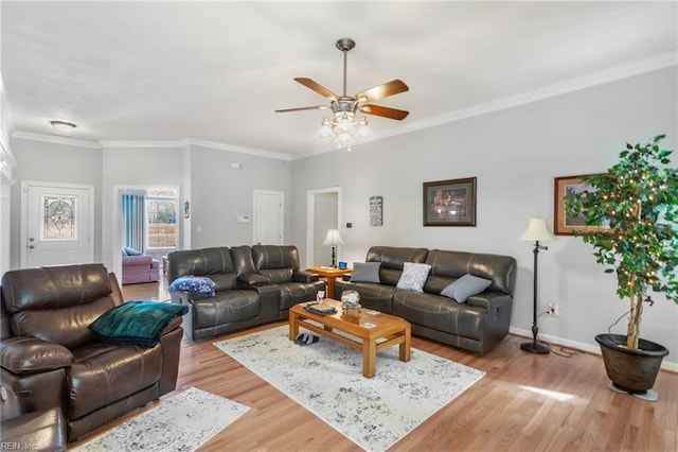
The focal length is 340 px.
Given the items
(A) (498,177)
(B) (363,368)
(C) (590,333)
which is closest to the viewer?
(B) (363,368)

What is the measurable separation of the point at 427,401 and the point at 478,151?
10.5 feet

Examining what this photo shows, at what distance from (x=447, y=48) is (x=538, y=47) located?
78 cm

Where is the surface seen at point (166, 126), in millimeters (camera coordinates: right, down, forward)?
(-2718, -1564, 5344)

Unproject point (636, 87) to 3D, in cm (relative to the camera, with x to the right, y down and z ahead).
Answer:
(287, -134, 327)

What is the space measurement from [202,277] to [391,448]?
3.16 m

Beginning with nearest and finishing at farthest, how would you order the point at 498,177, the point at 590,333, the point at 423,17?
the point at 423,17 → the point at 590,333 → the point at 498,177

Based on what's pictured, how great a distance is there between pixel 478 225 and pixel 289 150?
410 cm

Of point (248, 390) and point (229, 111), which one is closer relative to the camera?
point (248, 390)

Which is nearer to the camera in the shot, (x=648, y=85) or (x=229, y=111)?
(x=648, y=85)

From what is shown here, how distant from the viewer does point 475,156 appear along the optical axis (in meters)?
4.48

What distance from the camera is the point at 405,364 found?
3.24m

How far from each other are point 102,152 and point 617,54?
302 inches

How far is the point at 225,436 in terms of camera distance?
215 centimetres

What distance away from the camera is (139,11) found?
2.40 metres

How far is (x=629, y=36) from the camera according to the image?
9.04 ft

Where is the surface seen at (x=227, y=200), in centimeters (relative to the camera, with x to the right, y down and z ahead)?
(-216, -50, 654)

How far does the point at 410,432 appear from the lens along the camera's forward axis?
2.22m

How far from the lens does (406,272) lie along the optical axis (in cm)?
453

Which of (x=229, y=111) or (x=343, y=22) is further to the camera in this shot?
(x=229, y=111)

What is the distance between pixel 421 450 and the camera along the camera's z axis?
205 centimetres

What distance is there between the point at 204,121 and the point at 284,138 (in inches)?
55.4

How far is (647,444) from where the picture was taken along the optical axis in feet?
6.95
